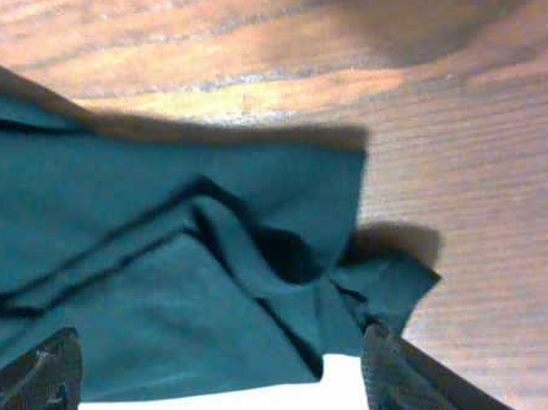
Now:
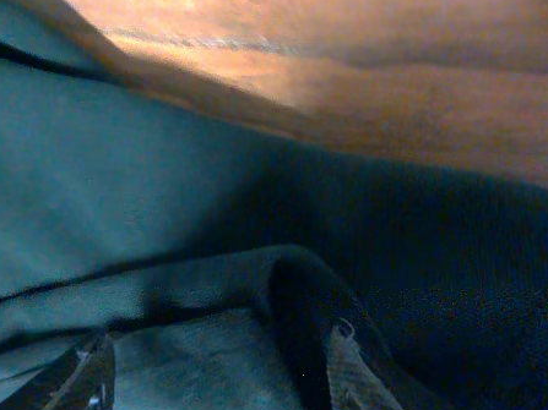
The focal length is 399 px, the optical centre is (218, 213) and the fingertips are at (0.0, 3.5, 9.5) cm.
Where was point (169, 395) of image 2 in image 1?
[158, 285]
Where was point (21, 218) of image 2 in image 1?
[51, 220]
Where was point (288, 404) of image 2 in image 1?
[217, 270]
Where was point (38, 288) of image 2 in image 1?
[72, 259]
